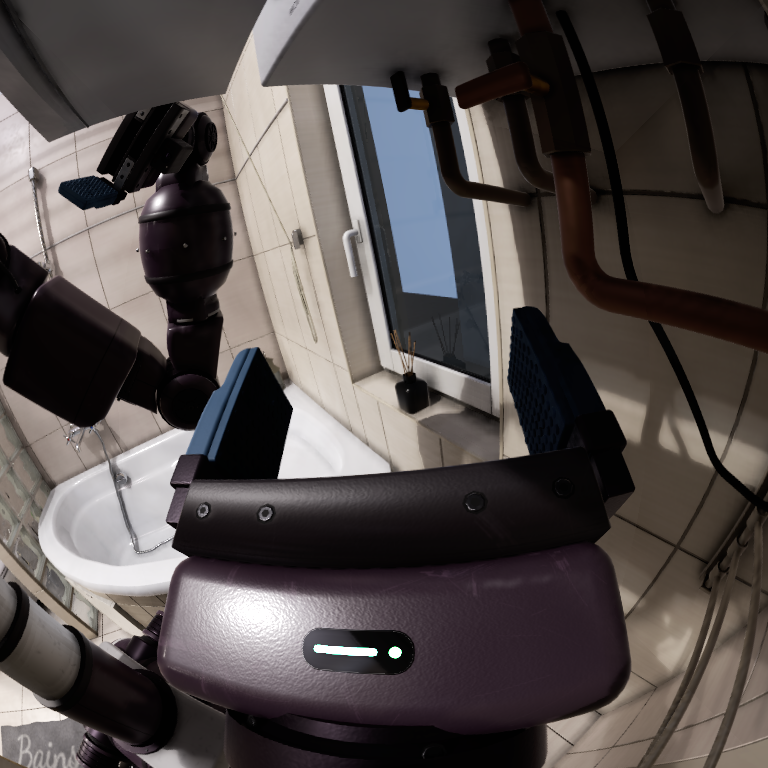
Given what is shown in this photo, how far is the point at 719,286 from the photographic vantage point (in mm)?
188

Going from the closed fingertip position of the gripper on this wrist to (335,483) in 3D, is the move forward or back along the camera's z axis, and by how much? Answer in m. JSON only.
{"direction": "back", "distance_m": 0.063}

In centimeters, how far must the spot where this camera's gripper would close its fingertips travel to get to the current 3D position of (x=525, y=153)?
20.3

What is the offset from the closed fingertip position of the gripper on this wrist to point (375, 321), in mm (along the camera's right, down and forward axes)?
(-26, -169, 815)

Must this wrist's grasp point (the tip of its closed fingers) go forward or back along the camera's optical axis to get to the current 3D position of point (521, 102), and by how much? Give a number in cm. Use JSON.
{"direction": "forward", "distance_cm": 4.4}

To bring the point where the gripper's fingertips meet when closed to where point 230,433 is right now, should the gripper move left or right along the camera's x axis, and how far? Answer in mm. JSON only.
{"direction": "left", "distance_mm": 50}

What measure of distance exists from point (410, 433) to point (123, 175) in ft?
2.50

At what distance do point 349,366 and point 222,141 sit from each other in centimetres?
133.0

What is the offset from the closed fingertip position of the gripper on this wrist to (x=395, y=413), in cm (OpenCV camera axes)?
(2.7, 8.3, 72.4)

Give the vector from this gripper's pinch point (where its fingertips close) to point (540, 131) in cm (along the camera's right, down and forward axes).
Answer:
(8.8, -13.7, 1.0)

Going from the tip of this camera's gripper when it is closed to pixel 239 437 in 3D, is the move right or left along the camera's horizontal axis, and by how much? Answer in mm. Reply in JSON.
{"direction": "left", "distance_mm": 49}

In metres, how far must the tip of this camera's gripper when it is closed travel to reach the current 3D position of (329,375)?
1.07

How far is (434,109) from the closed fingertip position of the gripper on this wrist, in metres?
0.26

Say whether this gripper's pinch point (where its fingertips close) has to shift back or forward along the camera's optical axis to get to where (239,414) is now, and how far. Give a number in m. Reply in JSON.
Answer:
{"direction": "back", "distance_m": 0.027}

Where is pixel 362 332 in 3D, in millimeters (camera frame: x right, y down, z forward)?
(-64, -152, 993)

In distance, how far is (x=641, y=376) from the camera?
0.30m

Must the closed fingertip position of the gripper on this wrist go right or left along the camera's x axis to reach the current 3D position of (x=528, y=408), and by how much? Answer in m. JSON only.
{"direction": "right", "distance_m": 0.046}

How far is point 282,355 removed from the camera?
1733mm

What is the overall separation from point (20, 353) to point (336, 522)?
1.521 feet

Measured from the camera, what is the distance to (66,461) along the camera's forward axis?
1174 millimetres
